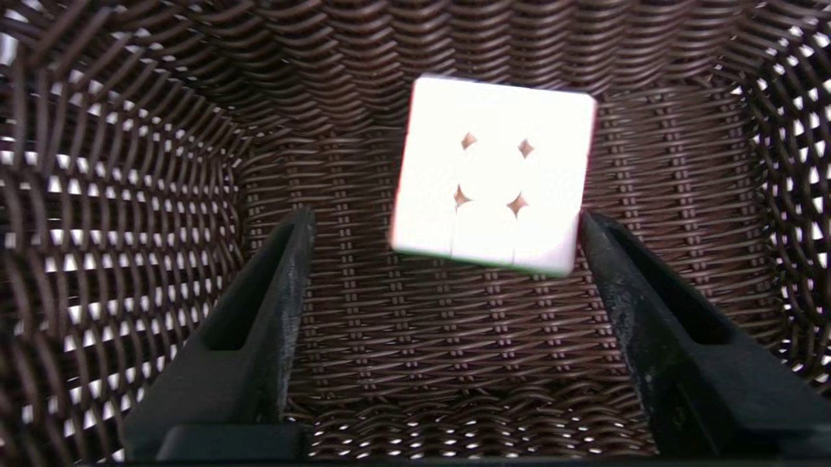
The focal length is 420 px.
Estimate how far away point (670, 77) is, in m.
0.19
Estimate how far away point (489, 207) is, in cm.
14.1
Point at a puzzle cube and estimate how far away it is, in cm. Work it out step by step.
Pixel: (493, 175)
Edge pixels: (402, 160), (583, 187)
Span in pixels = sqrt((583 - 402)^2 + (187 - 160)^2) = 183 px
True span ≈ 6.2 cm
Distance from the camera = focal length * true span / span in pixels = 420 * 6.2 / 183 = 14.2 cm
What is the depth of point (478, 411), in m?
0.18
